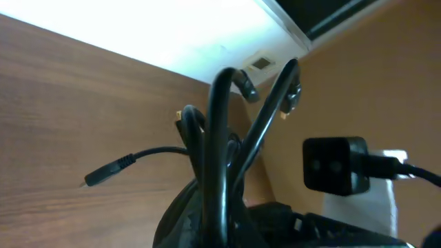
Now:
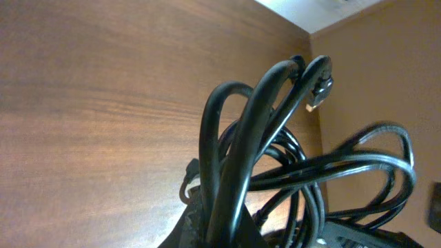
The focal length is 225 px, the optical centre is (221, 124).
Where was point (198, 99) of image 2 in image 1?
[145, 176]
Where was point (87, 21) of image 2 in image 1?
[23, 124]
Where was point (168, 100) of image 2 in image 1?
[114, 184]
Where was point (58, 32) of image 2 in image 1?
out of view
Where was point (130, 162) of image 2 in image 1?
out of view
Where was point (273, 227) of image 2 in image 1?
out of view
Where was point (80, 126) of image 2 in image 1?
[13, 235]
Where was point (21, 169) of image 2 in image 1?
out of view
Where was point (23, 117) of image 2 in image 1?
out of view
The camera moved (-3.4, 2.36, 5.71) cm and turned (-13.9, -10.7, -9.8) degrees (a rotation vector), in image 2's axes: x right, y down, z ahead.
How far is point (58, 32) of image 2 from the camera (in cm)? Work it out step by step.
Same point in image 1: out of view, so can't triangulate
Estimated depth ≈ 36.8 cm
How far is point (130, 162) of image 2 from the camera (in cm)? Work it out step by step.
Same point in image 1: out of view, so can't triangulate
Estimated depth ≈ 41.8 cm
